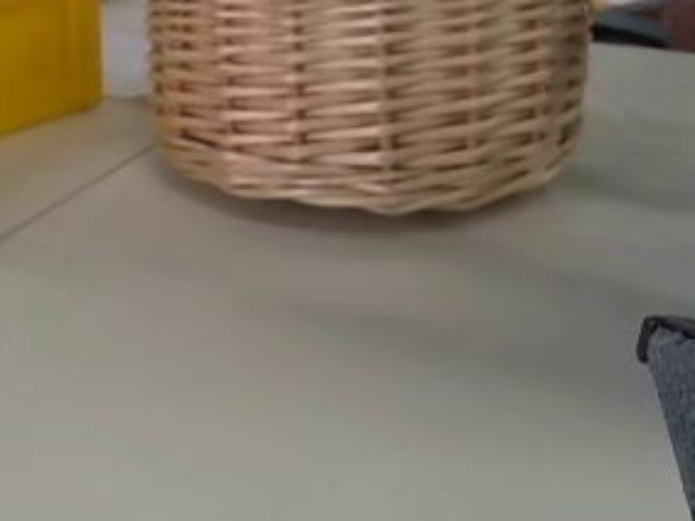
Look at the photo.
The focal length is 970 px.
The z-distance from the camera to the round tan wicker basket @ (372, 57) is 362 millimetres.
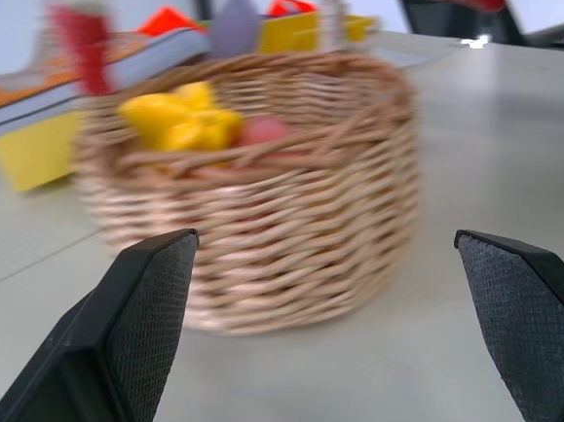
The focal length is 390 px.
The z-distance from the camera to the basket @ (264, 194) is 156 millimetres.
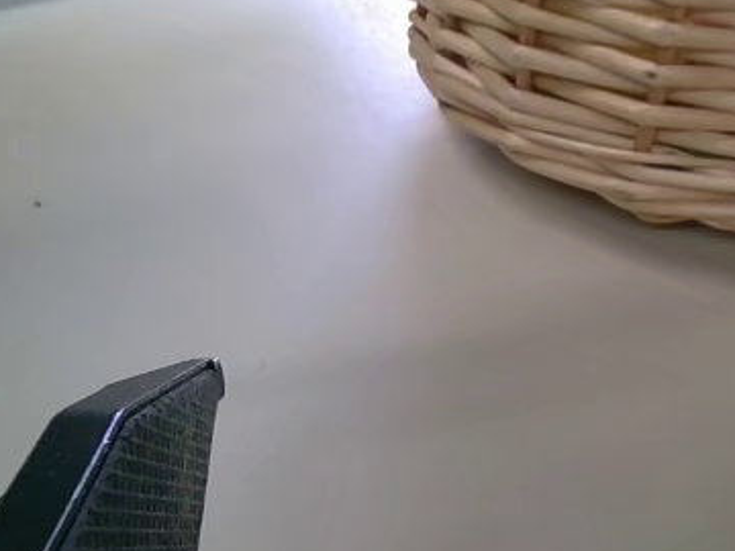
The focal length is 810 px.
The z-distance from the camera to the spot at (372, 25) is 331 millimetres.
